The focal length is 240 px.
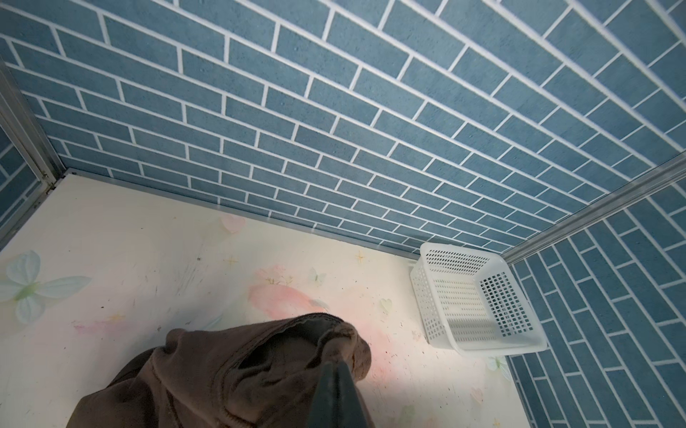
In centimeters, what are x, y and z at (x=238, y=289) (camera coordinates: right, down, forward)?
(-19.8, 11.1, 49.6)

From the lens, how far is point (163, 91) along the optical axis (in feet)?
1.276

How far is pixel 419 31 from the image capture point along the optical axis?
0.330 metres

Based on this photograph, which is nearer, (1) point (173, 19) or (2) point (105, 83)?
(1) point (173, 19)

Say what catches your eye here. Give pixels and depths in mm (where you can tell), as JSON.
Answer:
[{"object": "cloth", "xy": [222, 378]}, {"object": "basket", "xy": [427, 296], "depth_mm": 606}]

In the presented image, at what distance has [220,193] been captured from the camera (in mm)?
558

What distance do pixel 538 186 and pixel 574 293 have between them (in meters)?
0.299

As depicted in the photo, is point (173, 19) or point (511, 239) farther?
point (511, 239)

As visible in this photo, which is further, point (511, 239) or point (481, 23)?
point (511, 239)

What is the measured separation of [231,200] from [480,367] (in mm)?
778

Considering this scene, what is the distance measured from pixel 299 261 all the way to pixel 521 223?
2.023 ft

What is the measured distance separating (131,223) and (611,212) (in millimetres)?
1089

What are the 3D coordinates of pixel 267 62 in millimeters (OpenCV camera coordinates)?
(-101, -237, 358)

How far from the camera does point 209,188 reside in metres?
0.545

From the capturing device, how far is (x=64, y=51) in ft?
1.133

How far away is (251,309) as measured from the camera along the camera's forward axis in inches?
19.18

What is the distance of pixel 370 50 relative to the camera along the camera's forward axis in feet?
1.135

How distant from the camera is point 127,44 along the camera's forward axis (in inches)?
13.39
